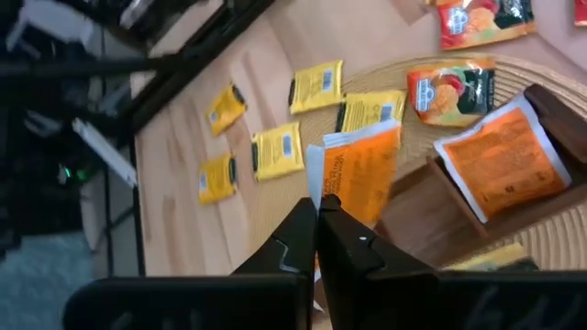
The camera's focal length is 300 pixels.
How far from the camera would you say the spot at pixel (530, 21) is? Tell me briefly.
Around 260 mm.

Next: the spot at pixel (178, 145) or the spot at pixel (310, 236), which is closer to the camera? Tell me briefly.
The spot at pixel (310, 236) is closer.

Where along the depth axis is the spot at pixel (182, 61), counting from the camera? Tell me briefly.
Somewhere near 511 mm.

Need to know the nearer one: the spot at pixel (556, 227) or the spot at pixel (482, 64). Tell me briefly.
It's the spot at pixel (556, 227).

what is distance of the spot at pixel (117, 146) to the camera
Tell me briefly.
Estimated at 595 mm.

